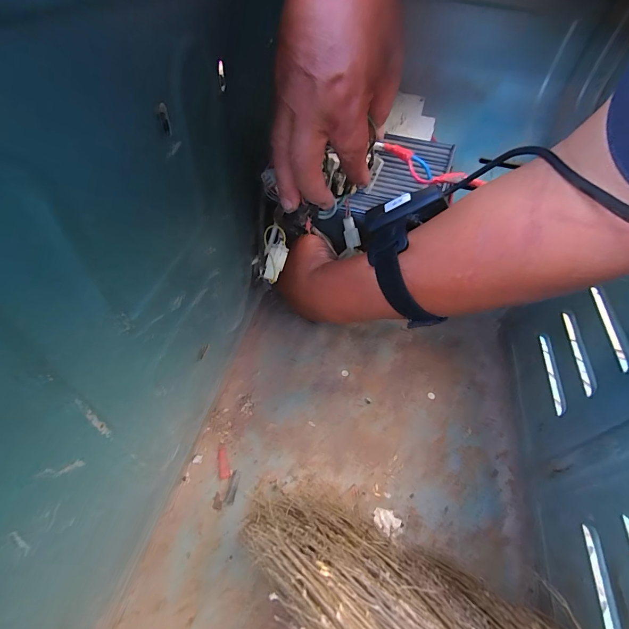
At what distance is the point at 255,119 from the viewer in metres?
0.295

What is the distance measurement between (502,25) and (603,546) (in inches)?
18.94

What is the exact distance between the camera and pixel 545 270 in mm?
193

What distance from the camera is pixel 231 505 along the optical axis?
0.317 metres

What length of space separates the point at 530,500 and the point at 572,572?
66 mm

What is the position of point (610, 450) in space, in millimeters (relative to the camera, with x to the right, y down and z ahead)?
(215, 99, 250)

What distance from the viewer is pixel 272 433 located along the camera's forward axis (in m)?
0.365

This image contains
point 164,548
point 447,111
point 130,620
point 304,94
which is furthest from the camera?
point 447,111

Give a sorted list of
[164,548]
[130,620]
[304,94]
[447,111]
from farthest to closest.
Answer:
[447,111], [164,548], [130,620], [304,94]

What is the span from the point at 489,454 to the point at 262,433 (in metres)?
0.243

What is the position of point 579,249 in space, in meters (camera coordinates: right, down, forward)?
(0.136, -0.034, 0.177)

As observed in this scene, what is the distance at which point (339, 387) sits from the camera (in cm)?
40.7

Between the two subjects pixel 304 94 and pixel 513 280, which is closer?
pixel 513 280

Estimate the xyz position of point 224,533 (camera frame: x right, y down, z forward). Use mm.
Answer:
(-79, 193, 304)

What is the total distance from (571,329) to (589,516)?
16.3 cm

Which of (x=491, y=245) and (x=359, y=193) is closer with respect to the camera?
(x=491, y=245)

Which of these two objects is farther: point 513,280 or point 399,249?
point 399,249

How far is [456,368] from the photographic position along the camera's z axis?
433mm

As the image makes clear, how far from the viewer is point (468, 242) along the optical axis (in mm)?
215

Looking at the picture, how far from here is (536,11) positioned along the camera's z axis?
13.78 inches

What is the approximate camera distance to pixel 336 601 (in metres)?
0.152

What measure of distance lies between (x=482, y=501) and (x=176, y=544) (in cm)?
28.7

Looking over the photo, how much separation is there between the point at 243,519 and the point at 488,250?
0.299 m
